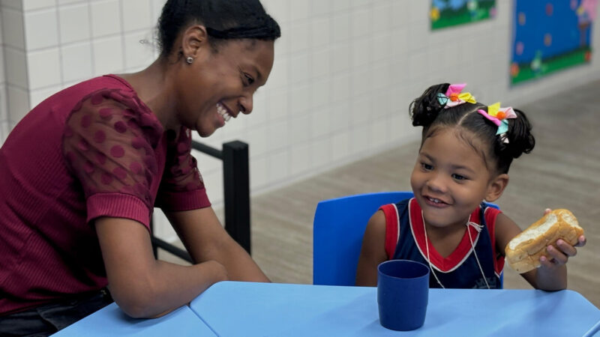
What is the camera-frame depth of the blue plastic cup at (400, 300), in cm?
196.7
